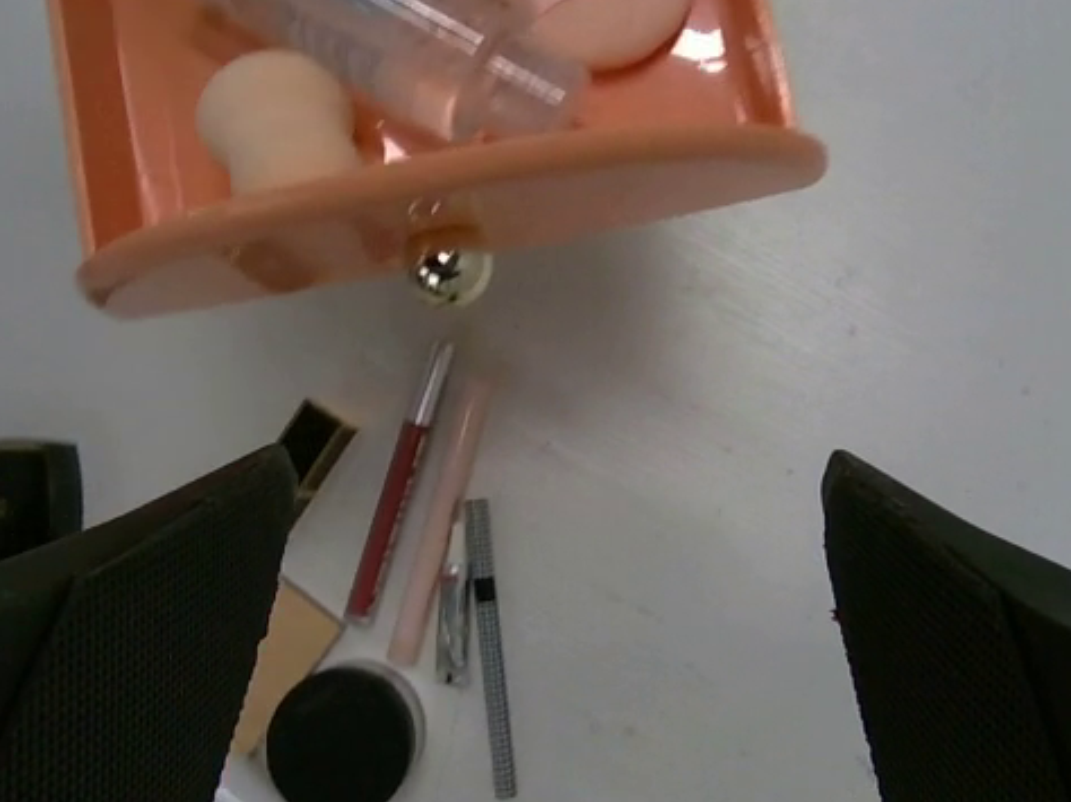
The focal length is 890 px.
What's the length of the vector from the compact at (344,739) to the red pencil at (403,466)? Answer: Somewhere around 4.6 inches.
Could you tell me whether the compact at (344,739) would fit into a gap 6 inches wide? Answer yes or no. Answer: yes
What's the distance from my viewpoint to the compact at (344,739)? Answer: Its depth is about 14.5 inches.
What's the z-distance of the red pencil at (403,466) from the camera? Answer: Depth: 15.9 inches.
